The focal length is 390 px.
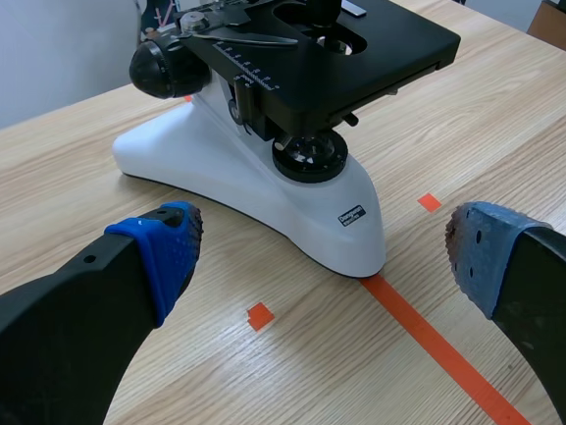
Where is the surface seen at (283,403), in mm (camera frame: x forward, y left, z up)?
(281, 0, -142)

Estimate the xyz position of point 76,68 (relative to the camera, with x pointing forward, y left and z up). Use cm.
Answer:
(133.7, 70.5, 49.2)

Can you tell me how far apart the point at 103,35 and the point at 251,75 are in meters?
1.433

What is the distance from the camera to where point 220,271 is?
354mm

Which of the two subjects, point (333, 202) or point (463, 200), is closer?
point (333, 202)

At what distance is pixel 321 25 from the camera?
0.260 meters

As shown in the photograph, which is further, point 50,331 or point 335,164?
point 335,164

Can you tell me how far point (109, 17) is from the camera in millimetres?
1394

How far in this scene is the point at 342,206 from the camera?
0.327 metres

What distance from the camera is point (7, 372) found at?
0.061 m

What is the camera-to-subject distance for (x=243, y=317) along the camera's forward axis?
325mm

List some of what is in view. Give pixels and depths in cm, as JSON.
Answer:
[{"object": "cardboard box", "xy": [565, 25], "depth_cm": 79.4}]

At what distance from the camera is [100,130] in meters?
0.484

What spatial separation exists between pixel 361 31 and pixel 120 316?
0.773ft

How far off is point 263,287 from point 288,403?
0.100 metres

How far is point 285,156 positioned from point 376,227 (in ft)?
0.322

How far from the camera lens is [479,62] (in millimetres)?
591

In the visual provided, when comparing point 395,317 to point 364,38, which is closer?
point 364,38
